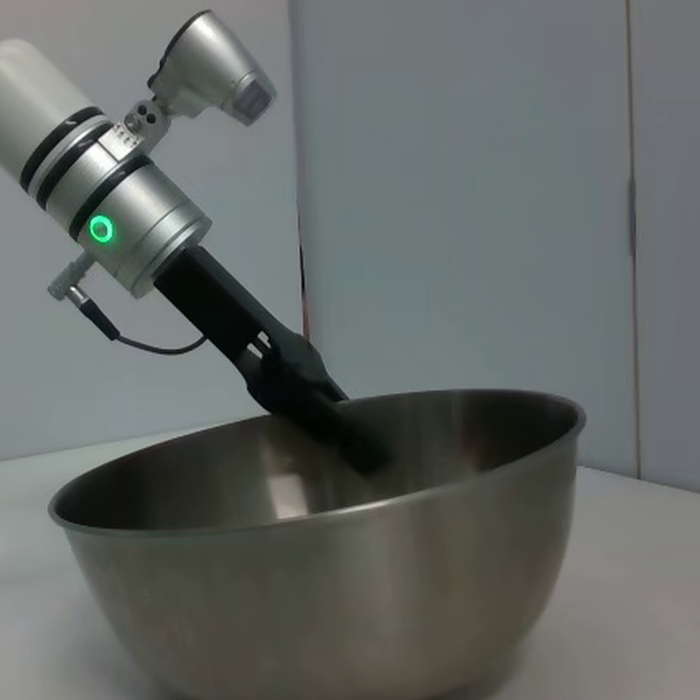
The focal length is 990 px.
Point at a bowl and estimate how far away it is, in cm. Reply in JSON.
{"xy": [285, 587], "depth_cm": 31.8}
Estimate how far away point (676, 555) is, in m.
0.54
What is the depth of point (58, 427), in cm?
88.8
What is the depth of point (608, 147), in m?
0.65
